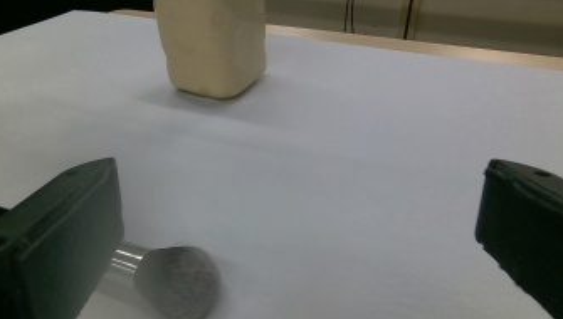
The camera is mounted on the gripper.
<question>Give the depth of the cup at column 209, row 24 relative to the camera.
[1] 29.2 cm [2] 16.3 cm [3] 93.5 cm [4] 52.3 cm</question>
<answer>1</answer>
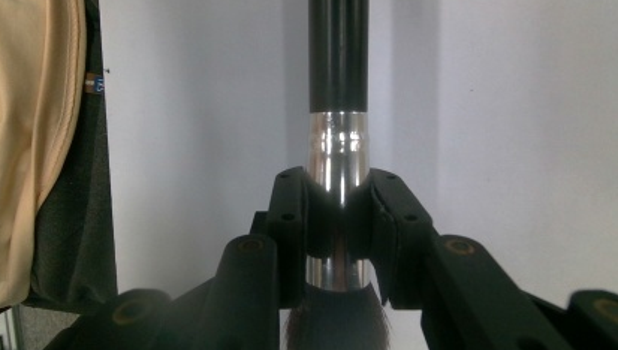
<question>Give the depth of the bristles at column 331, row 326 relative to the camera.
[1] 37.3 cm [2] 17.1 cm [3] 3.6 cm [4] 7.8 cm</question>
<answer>4</answer>
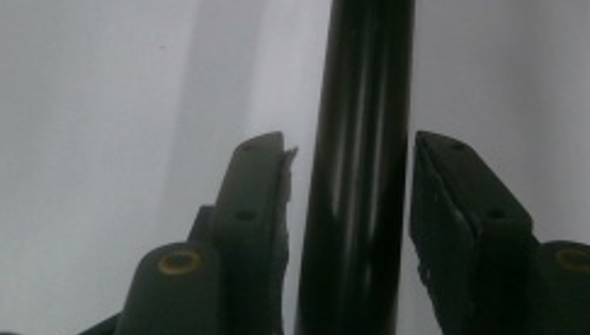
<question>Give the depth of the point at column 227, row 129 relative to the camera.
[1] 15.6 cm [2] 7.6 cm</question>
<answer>1</answer>
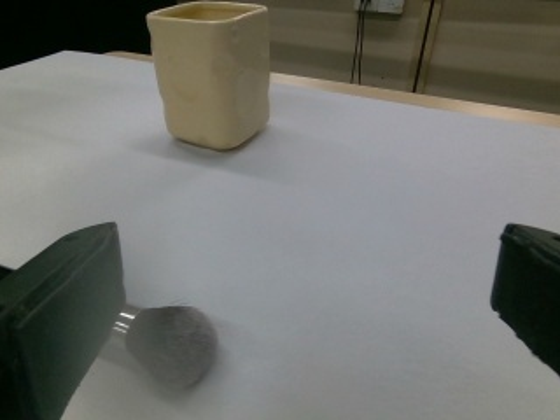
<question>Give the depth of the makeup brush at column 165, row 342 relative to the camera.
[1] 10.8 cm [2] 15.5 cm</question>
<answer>2</answer>
